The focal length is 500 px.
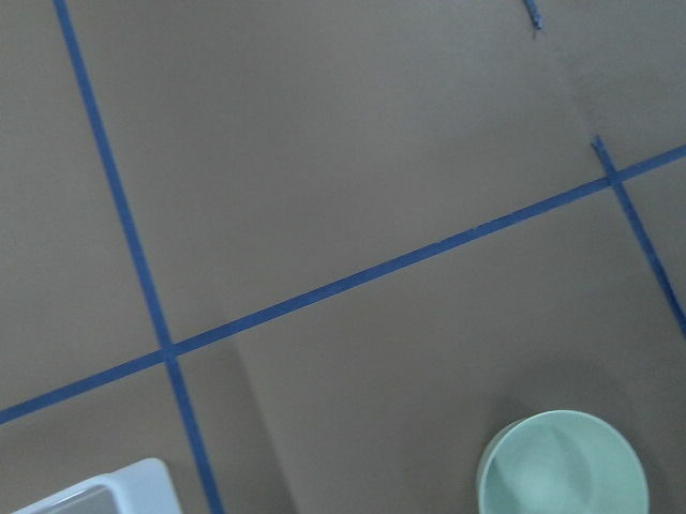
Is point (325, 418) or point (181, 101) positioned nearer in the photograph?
point (325, 418)

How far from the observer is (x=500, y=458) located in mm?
385

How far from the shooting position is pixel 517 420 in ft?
1.292

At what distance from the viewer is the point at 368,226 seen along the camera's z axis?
41.7cm

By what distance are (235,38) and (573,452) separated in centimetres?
44.6

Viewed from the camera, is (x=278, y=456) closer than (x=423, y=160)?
Yes

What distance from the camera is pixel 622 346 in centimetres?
40.7

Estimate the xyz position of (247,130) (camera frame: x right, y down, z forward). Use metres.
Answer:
(-0.083, -0.111, 0.427)

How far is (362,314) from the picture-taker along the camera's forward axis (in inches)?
15.88

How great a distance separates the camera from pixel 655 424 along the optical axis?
39.7cm

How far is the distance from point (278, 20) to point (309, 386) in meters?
0.320

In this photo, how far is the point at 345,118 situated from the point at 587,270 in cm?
24.3

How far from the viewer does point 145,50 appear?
1.434ft

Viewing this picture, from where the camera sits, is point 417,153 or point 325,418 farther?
point 417,153

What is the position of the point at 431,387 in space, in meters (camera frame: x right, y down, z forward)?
(0.070, 0.101, 0.395)

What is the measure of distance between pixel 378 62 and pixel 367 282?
0.198 meters

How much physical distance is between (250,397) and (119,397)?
0.100 m

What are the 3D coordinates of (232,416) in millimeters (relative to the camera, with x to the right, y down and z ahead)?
(-86, 121, 385)

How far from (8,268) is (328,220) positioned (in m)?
0.260

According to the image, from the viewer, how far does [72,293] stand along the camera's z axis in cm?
39.6

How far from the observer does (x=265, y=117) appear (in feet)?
1.412
